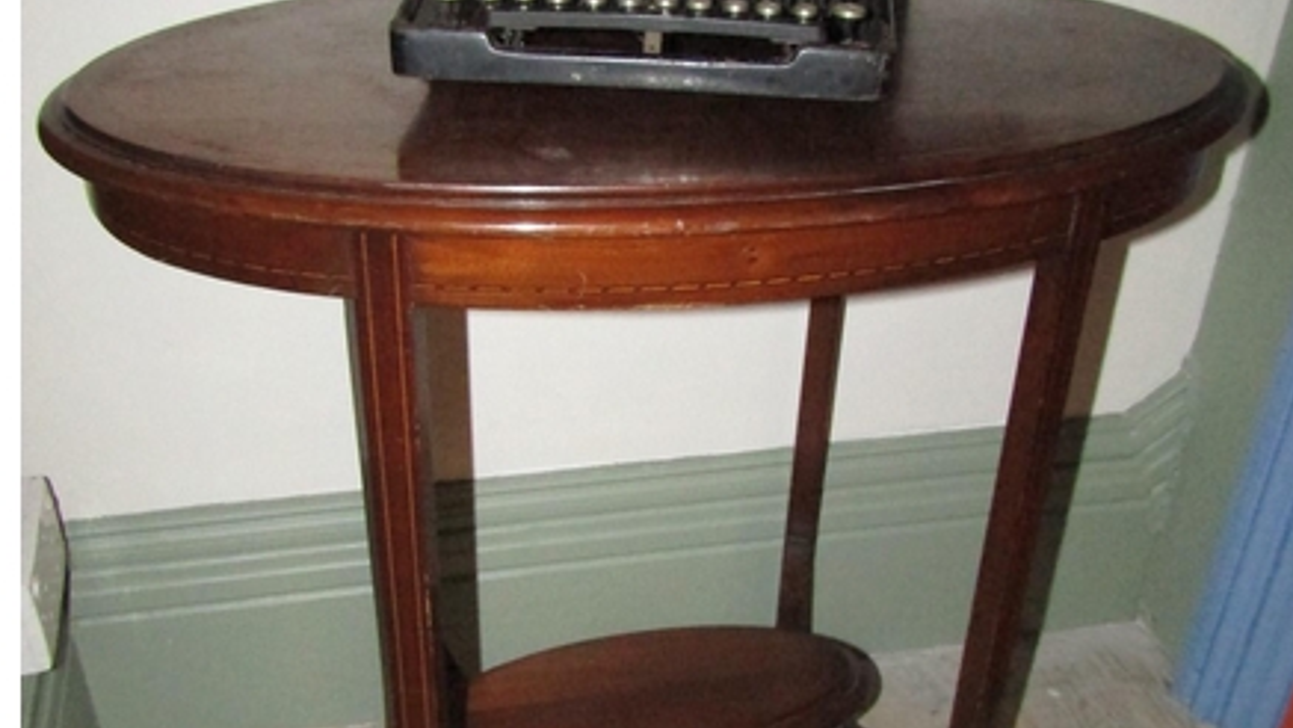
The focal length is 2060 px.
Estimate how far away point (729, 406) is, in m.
1.741
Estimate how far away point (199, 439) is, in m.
1.626
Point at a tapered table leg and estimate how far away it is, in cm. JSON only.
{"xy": [415, 679], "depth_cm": 121.7}
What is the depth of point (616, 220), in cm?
105.7
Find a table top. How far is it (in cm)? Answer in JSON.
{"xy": [637, 164], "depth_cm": 108.5}
